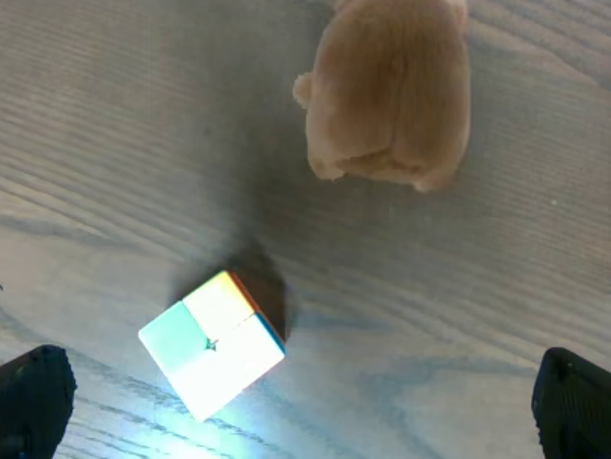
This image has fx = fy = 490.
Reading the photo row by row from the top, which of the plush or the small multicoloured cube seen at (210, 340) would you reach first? The plush.
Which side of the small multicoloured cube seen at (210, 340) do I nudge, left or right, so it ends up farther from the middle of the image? Right.
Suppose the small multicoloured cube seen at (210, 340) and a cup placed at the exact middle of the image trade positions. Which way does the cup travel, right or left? Left.
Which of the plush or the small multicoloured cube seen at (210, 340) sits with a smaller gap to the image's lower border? The small multicoloured cube.
